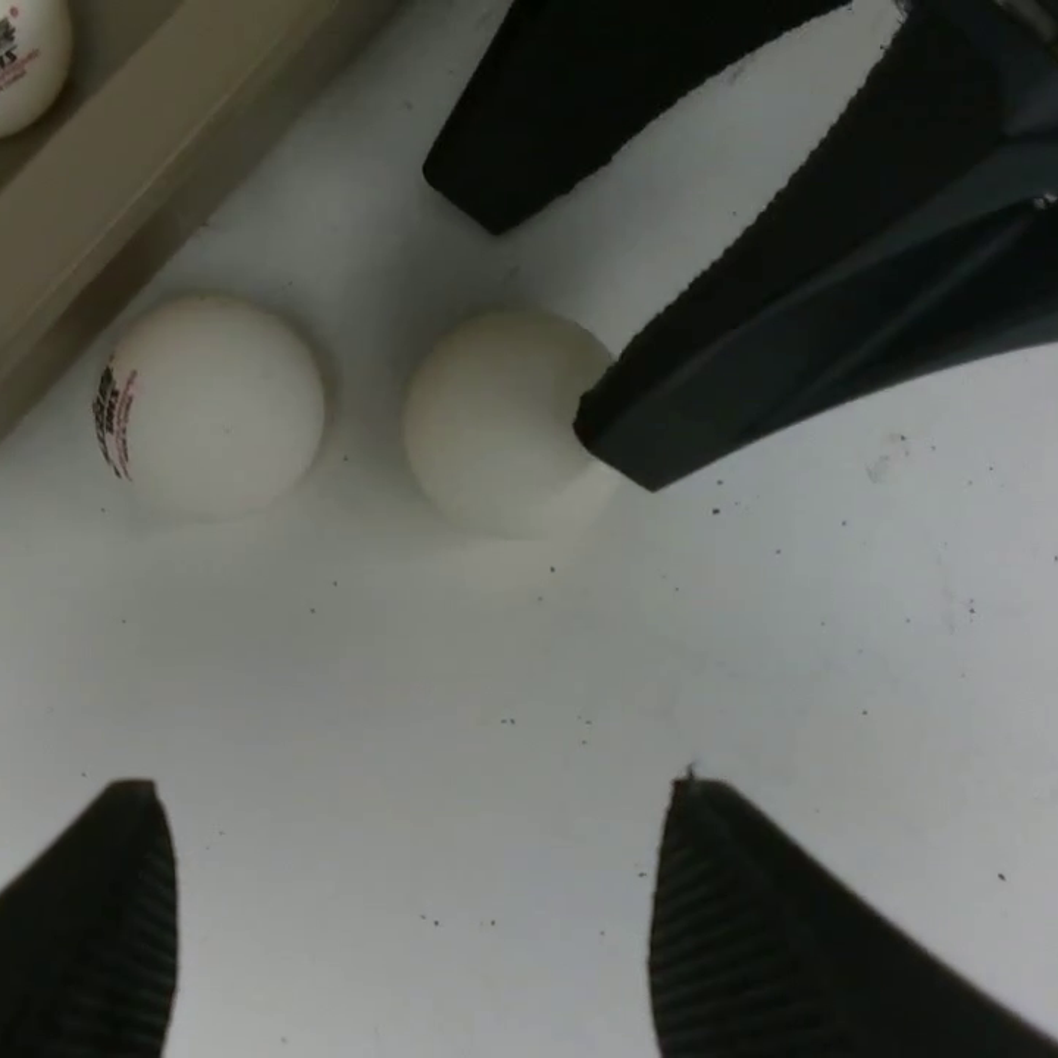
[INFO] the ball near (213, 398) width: 3.9 cm.
